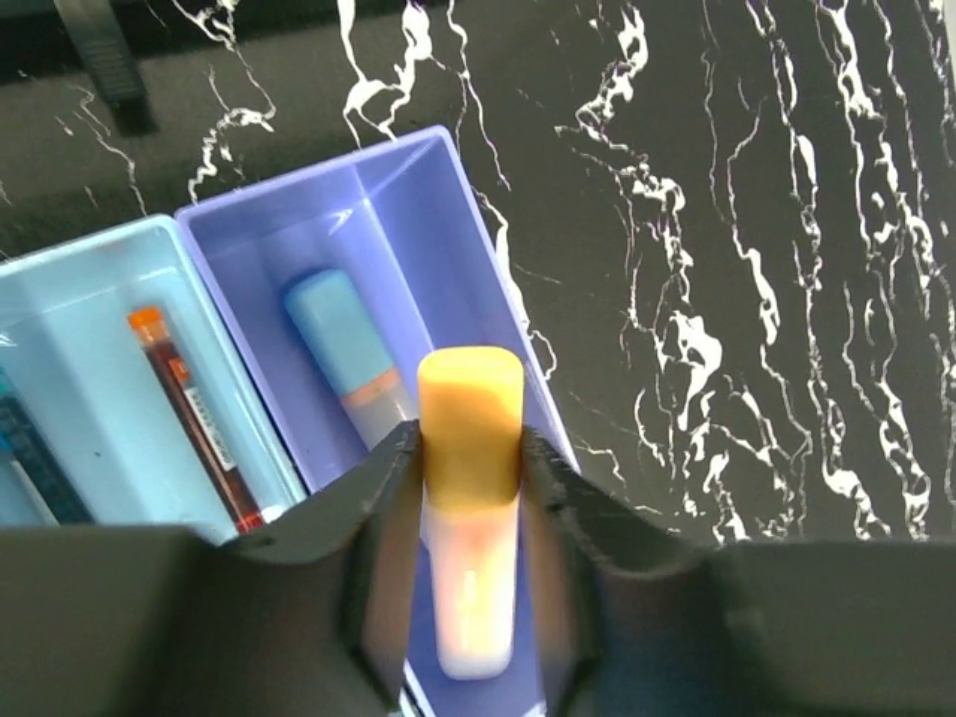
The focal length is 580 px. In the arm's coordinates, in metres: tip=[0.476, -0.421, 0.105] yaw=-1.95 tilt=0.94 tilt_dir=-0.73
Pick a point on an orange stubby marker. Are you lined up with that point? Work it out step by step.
Orange stubby marker: pixel (469, 396)
Where the gripper would land if lowered vertically: (472, 439)
Error right in the image ≈ -0.010 m
Error up in the image ≈ 0.012 m
Image right, in the arm's axes = (cos(yaw), sin(yaw)) = (cos(-1.95), sin(-1.95)) = (-0.370, -0.929)
Image up, in the arm's axes = (-sin(yaw), cos(yaw)) = (0.929, -0.370)
Move = error right * image right + error up * image up = -0.010 * (-0.370, -0.929) + 0.012 * (0.929, -0.370) = (0.015, 0.005) m
Target = tip + move = (0.476, -0.421) + (0.015, 0.005) = (0.491, -0.416) m
Length of the move = sqrt(0.015^2 + 0.005^2) = 0.016 m
Lined up (within 0.02 m)? 0.016 < 0.02, so yes
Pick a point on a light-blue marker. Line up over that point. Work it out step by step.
Light-blue marker: pixel (336, 336)
Where the gripper would land if lowered vertically: (472, 439)
Error right in the image ≈ -0.022 m
Error up in the image ≈ 0.028 m
Image right, in the arm's axes = (cos(yaw), sin(yaw)) = (cos(-1.95), sin(-1.95)) = (-0.370, -0.929)
Image up, in the arm's axes = (-sin(yaw), cos(yaw)) = (0.929, -0.370)
Move = error right * image right + error up * image up = -0.022 * (-0.370, -0.929) + 0.028 * (0.929, -0.370) = (0.034, 0.010) m
Target = tip + move = (0.476, -0.421) + (0.034, 0.010) = (0.510, -0.411) m
Length of the move = sqrt(0.034^2 + 0.010^2) = 0.035 m
Already lined up (within 0.02 m)? 0.035 >= 0.02, so no
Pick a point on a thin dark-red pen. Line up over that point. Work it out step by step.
Thin dark-red pen: pixel (187, 418)
Where the gripper would land if lowered vertically: (472, 439)
Error right in the image ≈ -0.068 m
Error up in the image ≈ 0.000 m
Image right, in the arm's axes = (cos(yaw), sin(yaw)) = (cos(-1.95), sin(-1.95)) = (-0.370, -0.929)
Image up, in the arm's axes = (-sin(yaw), cos(yaw)) = (0.929, -0.370)
Move = error right * image right + error up * image up = -0.068 * (-0.370, -0.929) + 0.000 * (0.929, -0.370) = (0.025, 0.063) m
Target = tip + move = (0.476, -0.421) + (0.025, 0.063) = (0.501, -0.358) m
Length of the move = sqrt(0.025^2 + 0.063^2) = 0.068 m
Already lined up (within 0.02 m)? 0.068 >= 0.02, so no
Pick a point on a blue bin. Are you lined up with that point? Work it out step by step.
Blue bin: pixel (90, 299)
Where the gripper would land if lowered vertically: (472, 439)
Error right in the image ≈ -0.096 m
Error up in the image ≈ 0.037 m
Image right, in the arm's axes = (cos(yaw), sin(yaw)) = (cos(-1.95), sin(-1.95)) = (-0.370, -0.929)
Image up, in the arm's axes = (-sin(yaw), cos(yaw)) = (0.929, -0.370)
Move = error right * image right + error up * image up = -0.096 * (-0.370, -0.929) + 0.037 * (0.929, -0.370) = (0.070, 0.075) m
Target = tip + move = (0.476, -0.421) + (0.070, 0.075) = (0.546, -0.346) m
Length of the move = sqrt(0.070^2 + 0.075^2) = 0.103 m
Lined up (within 0.02 m)? 0.103 >= 0.02, so no
